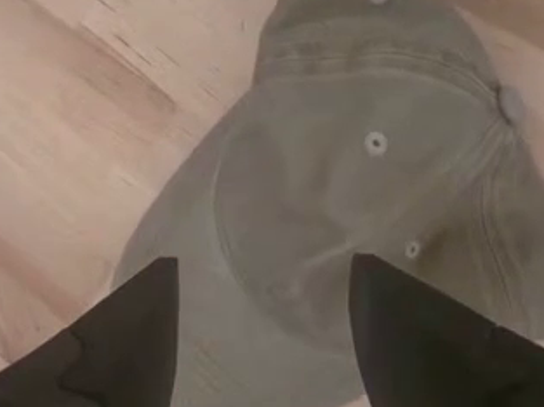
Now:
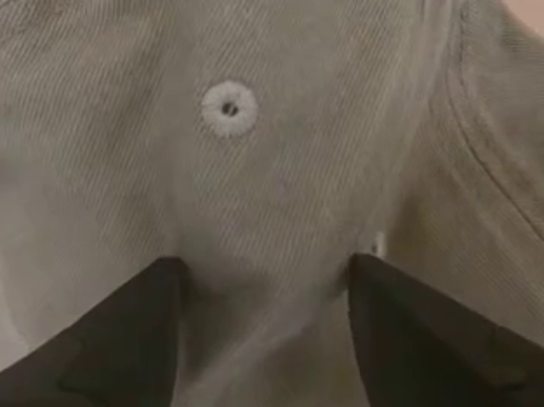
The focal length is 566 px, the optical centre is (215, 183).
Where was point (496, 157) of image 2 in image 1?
[493, 229]
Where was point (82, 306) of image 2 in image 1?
[263, 211]
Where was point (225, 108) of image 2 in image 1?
[374, 142]
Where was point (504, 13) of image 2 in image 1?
[529, 162]
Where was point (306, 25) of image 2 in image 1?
[426, 123]
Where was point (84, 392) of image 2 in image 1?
on the gripper
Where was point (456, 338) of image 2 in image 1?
on the gripper
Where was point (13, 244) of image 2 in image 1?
[241, 169]
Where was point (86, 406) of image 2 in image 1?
on the gripper
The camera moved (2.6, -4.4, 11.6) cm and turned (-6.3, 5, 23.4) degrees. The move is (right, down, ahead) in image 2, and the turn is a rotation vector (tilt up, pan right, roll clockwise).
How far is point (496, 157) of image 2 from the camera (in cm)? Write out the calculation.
Match in image 1: (493, 229)
Lens distortion: small
With the camera's turn undone = (493, 229) rotated by (6.3, -5, -23.4) degrees = (420, 67)
Shift in y = 67 - 157 = -90 px
Pixels from centre = 67 - 183 = -116 px
Depth = (focal length · move down - pixels from centre · move ahead) / shift = (566 · (-4.4) - (-116) · 11.6) / (-90) = (-2490.4 - (-1345.6)) / (-90) = -1144.8 / (-90) = 12.7 cm
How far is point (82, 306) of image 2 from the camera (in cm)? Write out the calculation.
Match in image 1: (263, 211)
Lens distortion: small
With the camera's turn undone = (263, 211) rotated by (6.3, -5, -23.4) degrees = (209, 139)
Shift in y = 139 - 306 = -167 px
Pixels from centre = 139 - 183 = -44 px
Depth = (focal length · move down - pixels from centre · move ahead) / shift = (566 · (-4.4) - (-44) · 11.6) / (-167) = (-2490.4 - (-510.4)) / (-167) = -1980 / (-167) = 11.9 cm
